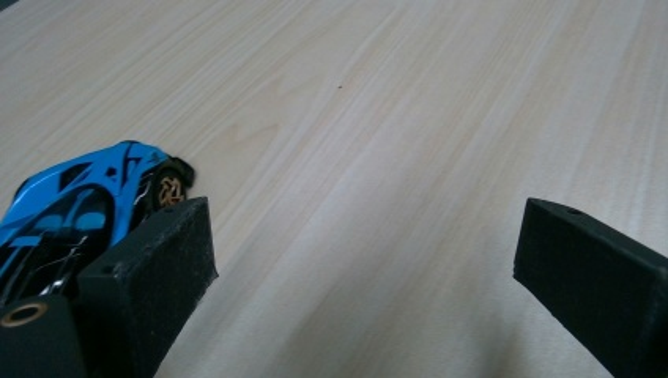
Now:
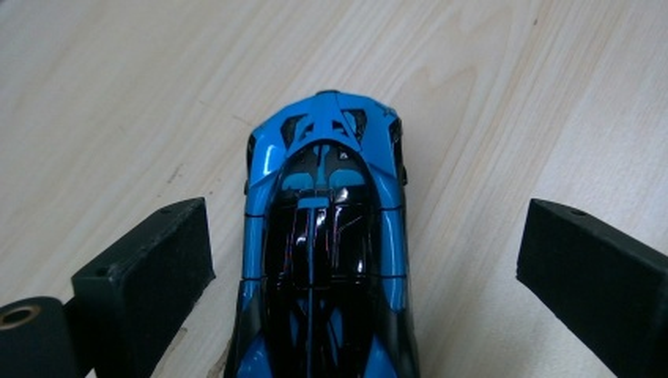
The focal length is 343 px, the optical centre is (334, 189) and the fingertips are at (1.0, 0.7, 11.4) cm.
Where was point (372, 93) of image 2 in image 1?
[185, 146]
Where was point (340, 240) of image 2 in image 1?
[29, 280]
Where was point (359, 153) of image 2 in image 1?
[115, 197]
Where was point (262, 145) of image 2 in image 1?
[34, 190]
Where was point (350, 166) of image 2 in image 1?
[100, 208]
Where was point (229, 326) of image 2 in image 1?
out of view
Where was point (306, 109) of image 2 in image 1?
[97, 157]
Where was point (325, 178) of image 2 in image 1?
[72, 220]
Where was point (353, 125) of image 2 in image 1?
[130, 171]
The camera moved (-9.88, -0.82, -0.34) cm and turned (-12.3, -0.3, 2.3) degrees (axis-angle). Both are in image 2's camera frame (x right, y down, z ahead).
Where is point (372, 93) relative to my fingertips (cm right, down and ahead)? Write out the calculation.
Match in image 1: (185, 146)
Lens distortion: small
Corrected for the turn = (185, 146) rotated by (12.3, 0.3, -2.3) degrees = (177, 75)
Disparity in x = 177 - 372 = -195 px
Pixels from centre = 177 - 334 = -157 px
Depth = (focal length * move right - pixels from centre * move ahead) / disparity = (343 * (-9.88) - (-157) * (-0.34)) / (-195) = (-3388.84 - 53.38) / (-195) = -3442.22 / (-195) = 17.7 cm
Right of the camera = (x - centre x) * depth / focal length = (372 - 334) * 17.7 / 343 = 2.0 cm
Down from the camera = (y - centre y) * depth / focal length = (93 - 189) * 17.7 / 343 = -5.0 cm
From the fingertips = (right, down, depth) - fingertips = (2.0, -5.0, 17.7) - (1.0, 0.7, 11.4) = (1.0, -5.7, 6.3) cm
Would the fingertips close on that exact spot? no
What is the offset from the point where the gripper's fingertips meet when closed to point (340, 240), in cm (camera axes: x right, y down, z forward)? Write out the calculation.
Match in image 1: (29, 280)
Lens distortion: small
Corrected for the turn = (29, 280) rotated by (12.3, 0.3, -2.3) degrees = (45, 216)
Disparity in x = 45 - 340 = -295 px
Pixels from centre = 45 - 334 = -289 px
Depth = (focal length * move right - pixels from centre * move ahead) / disparity = (343 * (-9.88) - (-289) * (-0.34)) / (-295) = (-3388.84 - 98.26) / (-295) = -3487.1 / (-295) = 11.8 cm
Right of the camera = (x - centre x) * depth / focal length = (340 - 334) * 11.8 / 343 = 0.2 cm
Down from the camera = (y - centre y) * depth / focal length = (240 - 189) * 11.8 / 343 = 1.8 cm
From the fingertips = (right, down, depth) - fingertips = (0.2, 1.8, 11.8) - (1.0, 0.7, 11.4) = (-0.8, 1.1, 0.4) cm
Would the fingertips close on that exact spot? maybe
